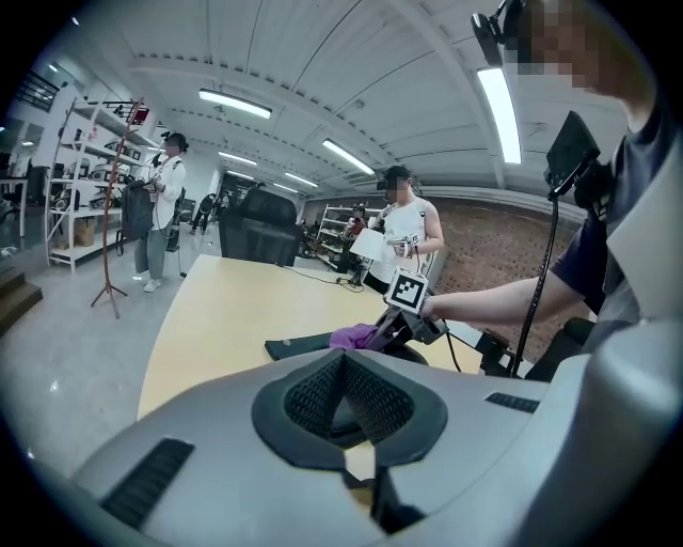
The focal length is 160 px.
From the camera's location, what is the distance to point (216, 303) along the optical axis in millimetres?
379

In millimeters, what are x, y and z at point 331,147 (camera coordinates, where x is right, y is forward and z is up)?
(-194, 2428, 2183)

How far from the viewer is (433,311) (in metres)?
0.30

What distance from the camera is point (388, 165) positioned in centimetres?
282.8

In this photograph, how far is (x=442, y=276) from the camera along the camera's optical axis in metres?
2.76

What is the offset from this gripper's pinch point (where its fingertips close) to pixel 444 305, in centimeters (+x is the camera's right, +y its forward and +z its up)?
(20.2, 18.7, -1.4)

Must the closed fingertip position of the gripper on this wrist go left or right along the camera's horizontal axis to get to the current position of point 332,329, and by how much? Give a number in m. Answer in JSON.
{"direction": "left", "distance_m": 0.038}

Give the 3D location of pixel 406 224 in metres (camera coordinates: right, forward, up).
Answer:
(0.426, 1.017, 0.316)

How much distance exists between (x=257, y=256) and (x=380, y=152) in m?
3.02

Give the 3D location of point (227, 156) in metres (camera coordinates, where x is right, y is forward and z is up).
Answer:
(-3.422, 3.610, 3.459)

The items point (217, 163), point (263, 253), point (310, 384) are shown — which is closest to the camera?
point (310, 384)

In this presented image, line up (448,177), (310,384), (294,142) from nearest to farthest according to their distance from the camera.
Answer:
(310,384), (448,177), (294,142)

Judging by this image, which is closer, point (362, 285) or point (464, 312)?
point (464, 312)

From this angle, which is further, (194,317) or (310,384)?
(194,317)

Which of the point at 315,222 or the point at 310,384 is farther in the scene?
the point at 315,222

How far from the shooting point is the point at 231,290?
479mm

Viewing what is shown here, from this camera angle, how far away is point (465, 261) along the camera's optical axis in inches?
96.55

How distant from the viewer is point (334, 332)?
363 millimetres

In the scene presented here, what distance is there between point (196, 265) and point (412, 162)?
360.4 centimetres

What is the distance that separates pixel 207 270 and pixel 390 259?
3.408 feet

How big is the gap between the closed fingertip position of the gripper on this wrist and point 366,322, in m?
0.50

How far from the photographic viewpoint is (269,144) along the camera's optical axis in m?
3.13

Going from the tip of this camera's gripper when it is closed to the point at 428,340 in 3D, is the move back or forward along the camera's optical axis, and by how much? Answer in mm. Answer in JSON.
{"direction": "forward", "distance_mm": 186}

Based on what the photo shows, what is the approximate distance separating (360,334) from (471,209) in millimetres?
3404

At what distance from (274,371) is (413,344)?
0.56 meters

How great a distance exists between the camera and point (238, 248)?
79.6 cm

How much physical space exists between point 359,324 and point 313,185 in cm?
560.7
